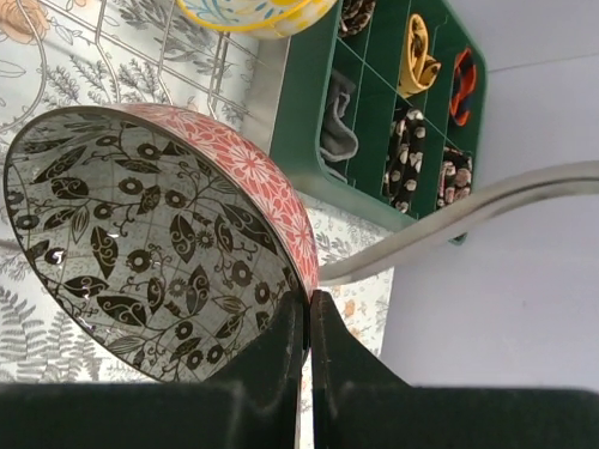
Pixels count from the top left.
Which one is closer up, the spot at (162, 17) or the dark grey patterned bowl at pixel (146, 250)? The dark grey patterned bowl at pixel (146, 250), by the look of it.
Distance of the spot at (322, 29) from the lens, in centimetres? 35.0 centimetres from the camera.
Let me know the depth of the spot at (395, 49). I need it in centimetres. About 45.3 centimetres.
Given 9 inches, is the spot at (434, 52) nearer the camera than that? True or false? False.
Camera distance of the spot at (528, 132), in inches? Approximately 22.6 inches.
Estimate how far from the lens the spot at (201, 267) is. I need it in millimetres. Approximately 201 millimetres.
